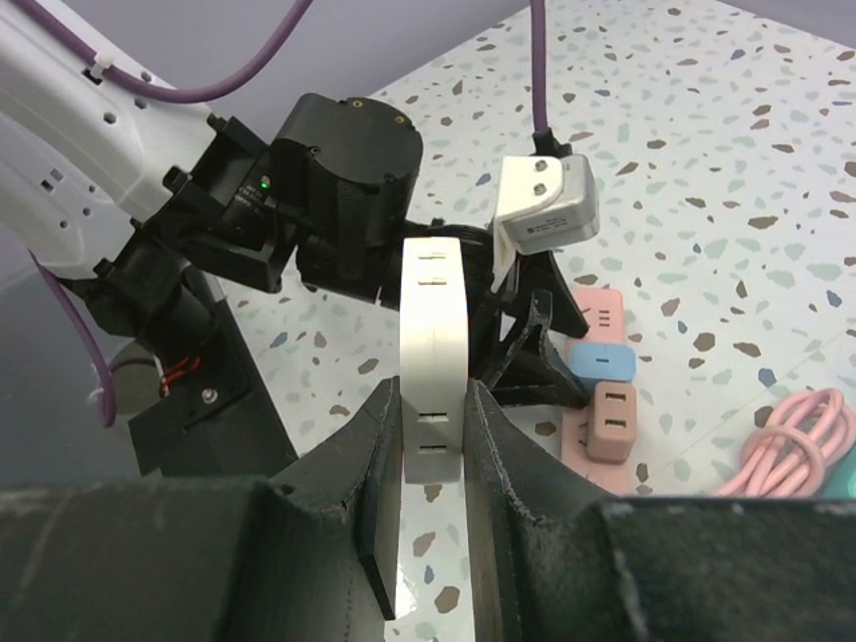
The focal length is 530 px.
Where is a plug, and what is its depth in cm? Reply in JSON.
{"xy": [610, 440], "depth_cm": 33.2}
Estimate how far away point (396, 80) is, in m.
0.723
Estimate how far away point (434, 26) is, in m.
0.752
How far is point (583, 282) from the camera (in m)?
0.470
